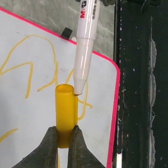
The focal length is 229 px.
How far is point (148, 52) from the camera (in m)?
0.423
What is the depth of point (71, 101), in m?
0.129
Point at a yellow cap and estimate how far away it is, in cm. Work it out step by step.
Position in the image: (66, 115)
Edges: (56, 116), (76, 116)
Size in the image = 76 - 56 = 20 px
Real size ≈ 1.2 cm
Distance = focal length * real size / size in the image = 229 * 1.2 / 20 = 13.7 cm
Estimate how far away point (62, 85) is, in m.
0.130
